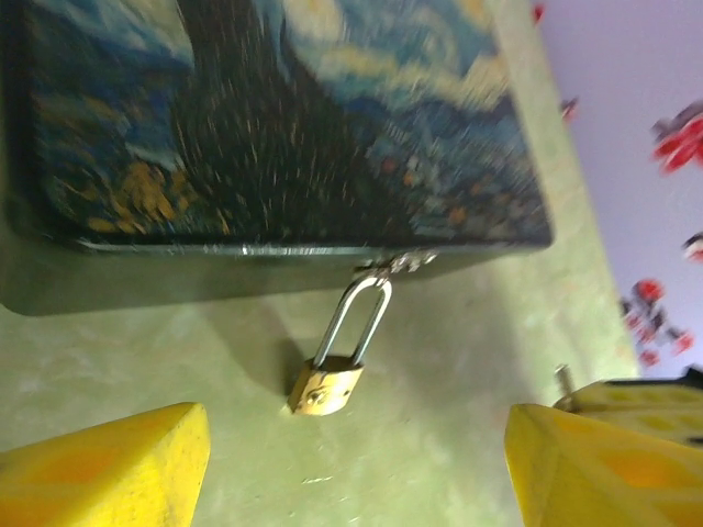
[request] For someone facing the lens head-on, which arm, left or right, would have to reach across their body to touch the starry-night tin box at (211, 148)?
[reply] left
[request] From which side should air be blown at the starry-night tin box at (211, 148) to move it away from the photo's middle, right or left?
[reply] right
